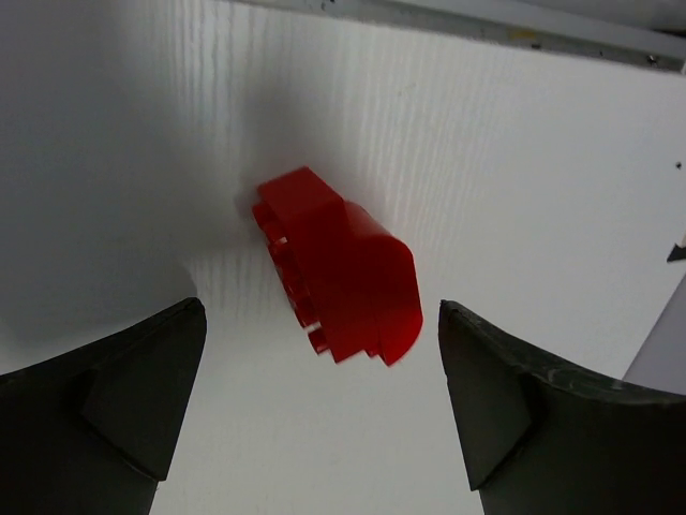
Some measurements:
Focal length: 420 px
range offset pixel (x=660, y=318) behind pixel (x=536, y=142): 14.7 cm.
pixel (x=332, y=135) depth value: 14.7 cm.
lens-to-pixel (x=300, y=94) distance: 13.5 cm.
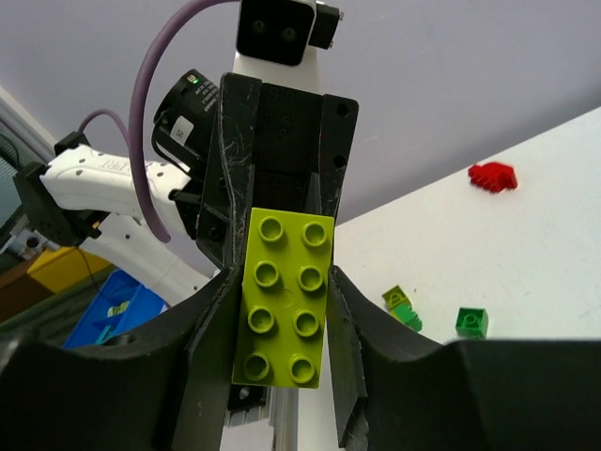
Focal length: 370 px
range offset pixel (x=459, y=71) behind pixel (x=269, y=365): 52.6 cm.
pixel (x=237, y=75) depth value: 20.3 cm.
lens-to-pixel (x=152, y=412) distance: 6.0 cm.
